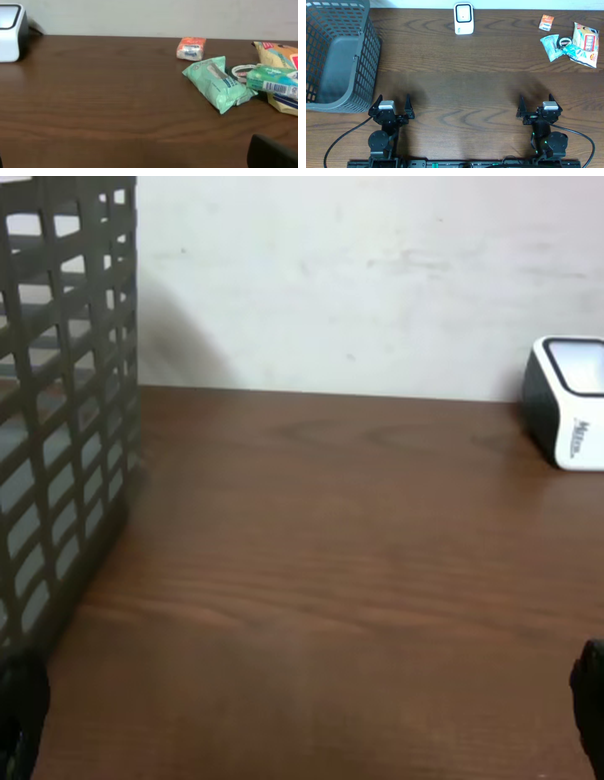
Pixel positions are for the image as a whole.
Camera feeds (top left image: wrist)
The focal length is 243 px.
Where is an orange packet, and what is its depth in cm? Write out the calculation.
Location: (191, 49)
Edges: (178, 46), (203, 50)
Size in pixels = sqrt((203 - 178)^2 + (50 - 46)^2) = 25 px
Actual size: about 5.3 cm
Distance = focal length * actual size / size in pixels = 243 * 5.3 / 25 = 51.5 cm
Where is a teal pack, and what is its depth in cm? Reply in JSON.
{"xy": [270, 81], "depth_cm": 34.8}
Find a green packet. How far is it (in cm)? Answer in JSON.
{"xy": [219, 82], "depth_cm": 37.9}
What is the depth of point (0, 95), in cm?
39.5
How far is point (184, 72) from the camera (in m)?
0.451
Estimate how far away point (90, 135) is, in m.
0.326
